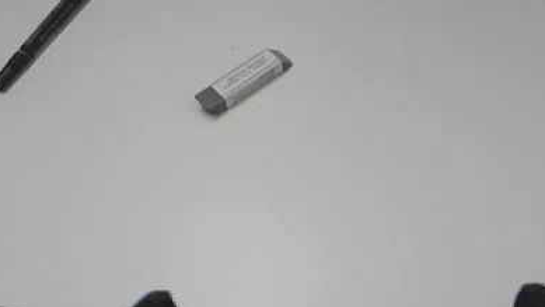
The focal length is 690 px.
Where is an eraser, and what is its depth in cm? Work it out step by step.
Location: (241, 79)
Edges: (201, 109), (283, 54)
Apparent size = sqrt((283 - 201)^2 + (109 - 54)^2) = 99 px
Physical size ≈ 6.2 cm
Depth = focal length * physical size / apparent size = 690 * 6.2 / 99 = 43.2 cm
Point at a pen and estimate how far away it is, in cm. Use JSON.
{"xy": [58, 14], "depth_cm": 44.9}
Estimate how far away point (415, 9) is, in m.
0.459
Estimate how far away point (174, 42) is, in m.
0.447
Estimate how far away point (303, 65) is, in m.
0.435
